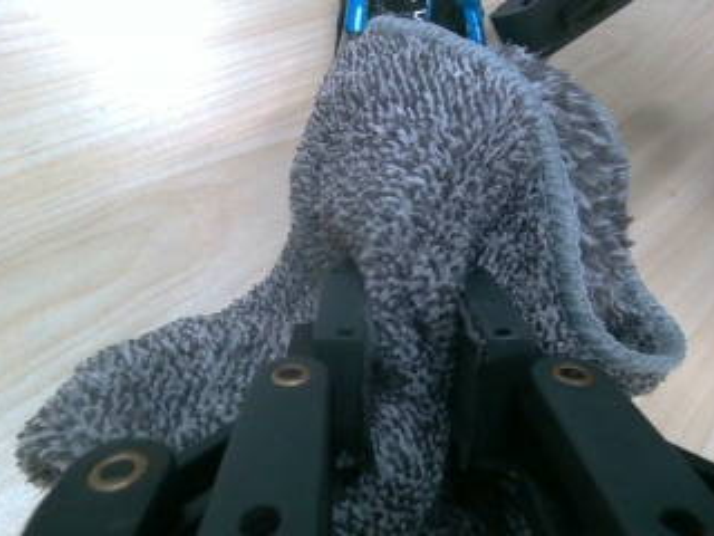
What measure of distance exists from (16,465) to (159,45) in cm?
16.3

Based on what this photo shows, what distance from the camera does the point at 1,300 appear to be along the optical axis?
13.6 centimetres

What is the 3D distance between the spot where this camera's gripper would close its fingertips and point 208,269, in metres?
0.07

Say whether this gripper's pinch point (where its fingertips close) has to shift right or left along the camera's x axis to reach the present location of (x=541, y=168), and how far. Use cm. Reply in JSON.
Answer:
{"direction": "right", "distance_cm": 2.7}

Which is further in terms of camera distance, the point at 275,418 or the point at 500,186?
the point at 500,186

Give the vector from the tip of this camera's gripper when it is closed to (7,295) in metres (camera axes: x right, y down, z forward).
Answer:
(-0.109, 0.000, 0.024)

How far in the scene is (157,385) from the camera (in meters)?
0.10

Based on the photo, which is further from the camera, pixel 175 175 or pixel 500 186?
pixel 175 175

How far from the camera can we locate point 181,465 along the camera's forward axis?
0.206 ft

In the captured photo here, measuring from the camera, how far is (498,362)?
0.238ft

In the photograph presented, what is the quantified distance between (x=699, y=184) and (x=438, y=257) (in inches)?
8.42

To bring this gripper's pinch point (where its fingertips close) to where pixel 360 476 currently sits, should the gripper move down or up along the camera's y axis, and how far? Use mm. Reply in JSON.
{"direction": "down", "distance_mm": 26}

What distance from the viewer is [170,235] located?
158mm

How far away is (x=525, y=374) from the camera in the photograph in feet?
0.24

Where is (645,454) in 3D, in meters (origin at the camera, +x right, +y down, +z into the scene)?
(0.032, 0.021, 0.054)

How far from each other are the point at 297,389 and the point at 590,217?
71 millimetres

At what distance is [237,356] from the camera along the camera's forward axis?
10.2 cm

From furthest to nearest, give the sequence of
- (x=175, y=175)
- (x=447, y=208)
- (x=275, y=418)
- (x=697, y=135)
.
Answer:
(x=697, y=135) > (x=175, y=175) > (x=447, y=208) > (x=275, y=418)

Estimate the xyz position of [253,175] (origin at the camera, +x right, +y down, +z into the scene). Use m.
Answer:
(-0.038, -0.034, 0.177)

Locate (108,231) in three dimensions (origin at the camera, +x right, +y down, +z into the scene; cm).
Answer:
(-8.0, -1.2, 15.4)

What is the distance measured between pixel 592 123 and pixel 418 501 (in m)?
0.08

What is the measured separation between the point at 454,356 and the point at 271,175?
118 millimetres

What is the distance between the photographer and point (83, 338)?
13.6 centimetres

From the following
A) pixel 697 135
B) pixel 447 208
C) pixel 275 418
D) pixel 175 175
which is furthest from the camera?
pixel 697 135

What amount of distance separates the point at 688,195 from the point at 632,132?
0.04m

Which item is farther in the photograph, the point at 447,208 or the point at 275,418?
the point at 447,208

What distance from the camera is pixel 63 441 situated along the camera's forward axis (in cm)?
8.8
